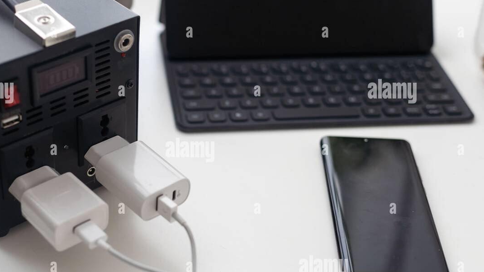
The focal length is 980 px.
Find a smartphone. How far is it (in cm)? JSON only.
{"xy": [381, 213], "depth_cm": 65.4}
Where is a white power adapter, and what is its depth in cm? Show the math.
Location: (138, 177)
Edges: (90, 147), (180, 204)
Apparent size = sqrt((180 - 90)**2 + (204 - 147)**2) = 107 px
Actual size ~ 6.6 cm
Depth = focal length * actual size / apparent size = 980 * 6.6 / 107 = 60.4 cm
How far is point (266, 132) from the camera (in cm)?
73.3
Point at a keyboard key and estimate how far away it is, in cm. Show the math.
Location: (314, 113)
Edges: (272, 114), (358, 112)
Apparent size = sqrt((358 - 272)**2 + (114 - 112)**2) = 86 px
Actual size ~ 6.5 cm
Depth = focal length * actual size / apparent size = 980 * 6.5 / 86 = 74.1 cm
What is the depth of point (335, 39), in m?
0.799
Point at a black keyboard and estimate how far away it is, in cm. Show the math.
Location: (309, 94)
Edges: (170, 94), (457, 91)
Apparent size = sqrt((457 - 170)**2 + (94 - 91)**2) = 287 px
Actual size ~ 22.2 cm
Depth = focal length * actual size / apparent size = 980 * 22.2 / 287 = 75.8 cm
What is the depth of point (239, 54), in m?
0.792
